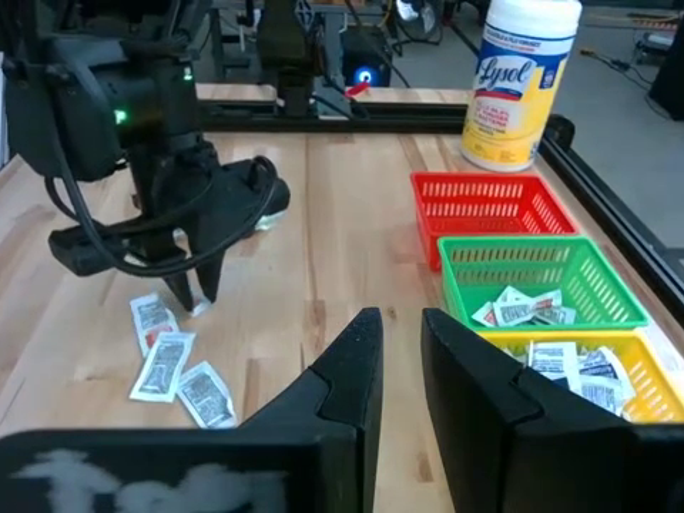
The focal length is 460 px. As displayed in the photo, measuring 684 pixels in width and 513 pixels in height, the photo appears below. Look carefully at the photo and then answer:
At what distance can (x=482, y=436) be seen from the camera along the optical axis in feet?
0.221

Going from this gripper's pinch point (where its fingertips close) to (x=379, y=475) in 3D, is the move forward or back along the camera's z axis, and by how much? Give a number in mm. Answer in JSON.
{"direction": "forward", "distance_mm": 205}

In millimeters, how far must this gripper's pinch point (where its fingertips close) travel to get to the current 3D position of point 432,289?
352

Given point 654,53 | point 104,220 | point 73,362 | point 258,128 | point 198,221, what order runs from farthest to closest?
point 654,53, point 258,128, point 104,220, point 73,362, point 198,221

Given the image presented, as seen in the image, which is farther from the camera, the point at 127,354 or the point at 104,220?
the point at 104,220

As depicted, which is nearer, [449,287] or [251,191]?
[251,191]

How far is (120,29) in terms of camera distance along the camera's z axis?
0.286 meters

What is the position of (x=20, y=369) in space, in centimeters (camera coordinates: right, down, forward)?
(-24.8, 8.8, 37.0)

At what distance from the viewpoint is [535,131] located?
23.50 inches

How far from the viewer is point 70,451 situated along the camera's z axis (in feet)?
0.117

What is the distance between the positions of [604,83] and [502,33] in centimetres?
362.8

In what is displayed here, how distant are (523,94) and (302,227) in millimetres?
316

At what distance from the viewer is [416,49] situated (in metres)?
3.654

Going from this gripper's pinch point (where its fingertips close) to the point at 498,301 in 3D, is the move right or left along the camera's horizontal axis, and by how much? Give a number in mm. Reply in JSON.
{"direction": "right", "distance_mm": 131}

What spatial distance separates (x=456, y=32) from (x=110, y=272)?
12.815 ft

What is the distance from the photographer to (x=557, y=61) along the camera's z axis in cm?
53.6

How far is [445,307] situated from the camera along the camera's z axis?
1.432ft

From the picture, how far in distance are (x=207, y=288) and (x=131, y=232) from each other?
9.4cm

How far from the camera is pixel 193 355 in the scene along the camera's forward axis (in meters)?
0.386

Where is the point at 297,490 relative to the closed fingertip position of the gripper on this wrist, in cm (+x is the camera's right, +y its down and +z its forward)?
(-2.0, 0.0, -7.2)

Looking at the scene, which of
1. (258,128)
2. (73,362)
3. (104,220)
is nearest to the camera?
(73,362)

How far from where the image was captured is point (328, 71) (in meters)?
0.672

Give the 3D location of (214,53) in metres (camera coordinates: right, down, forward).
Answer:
(-0.712, -1.142, 2.640)

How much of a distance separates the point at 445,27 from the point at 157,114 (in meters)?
3.965

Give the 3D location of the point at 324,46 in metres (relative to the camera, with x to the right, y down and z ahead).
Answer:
(-0.023, -0.286, 0.632)

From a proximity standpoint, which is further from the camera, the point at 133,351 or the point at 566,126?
the point at 566,126

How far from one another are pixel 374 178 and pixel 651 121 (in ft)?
10.507
